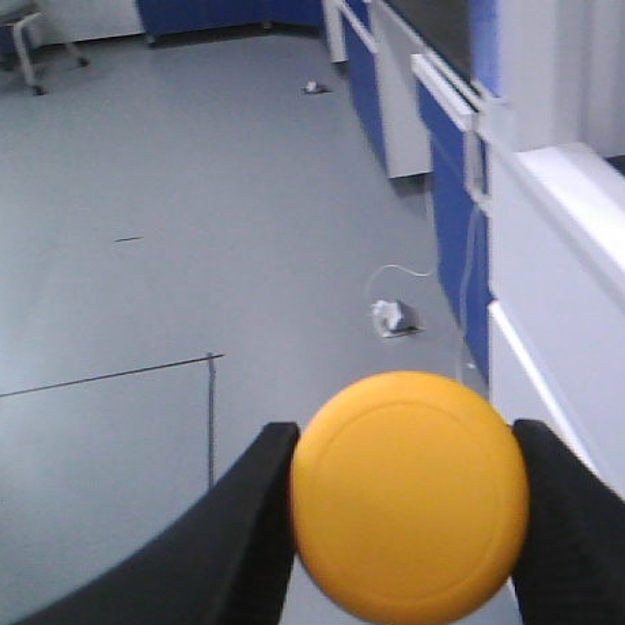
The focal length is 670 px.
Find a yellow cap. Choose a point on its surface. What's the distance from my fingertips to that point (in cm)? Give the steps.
Where the fingertips would meet: at (403, 471), depth ~ 12.0 cm
Yellow cap: at (409, 488), depth ~ 10.1 cm
Forward = object depth - fingertip depth = 10.1 - 12.0 = -1.9 cm
Right of the fingertips ~ 0.1 cm
Down from the fingertips ~ -0.2 cm
Total distance = sqrt(forward**2 + right**2 + down**2) = sqrt((-1.9)**2 + 0.1**2 + (-0.2)**2) = 1.9 cm
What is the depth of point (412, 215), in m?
2.316
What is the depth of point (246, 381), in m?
1.693
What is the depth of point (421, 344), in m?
1.765
